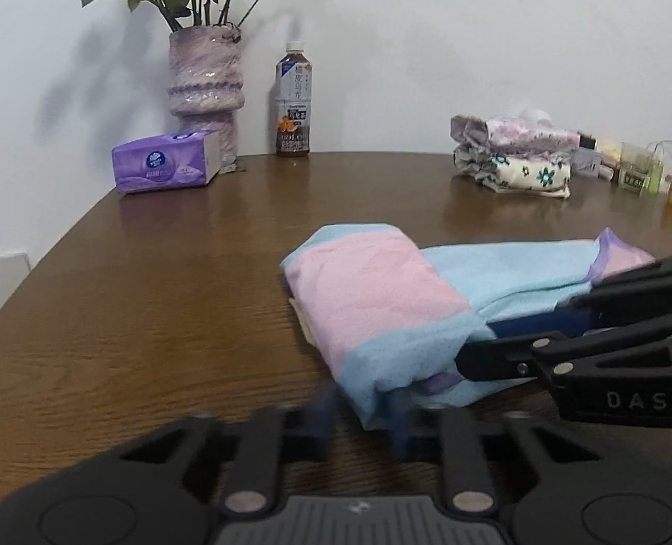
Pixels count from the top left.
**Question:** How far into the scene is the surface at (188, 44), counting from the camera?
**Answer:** ~0.495 m

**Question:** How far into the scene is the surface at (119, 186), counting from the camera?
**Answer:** ~0.464 m

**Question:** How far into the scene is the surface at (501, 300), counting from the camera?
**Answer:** ~0.234 m

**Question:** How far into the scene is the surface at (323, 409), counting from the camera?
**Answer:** ~0.103 m

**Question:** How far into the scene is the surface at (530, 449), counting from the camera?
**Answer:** ~0.069 m

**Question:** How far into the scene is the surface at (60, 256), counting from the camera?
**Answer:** ~0.311 m

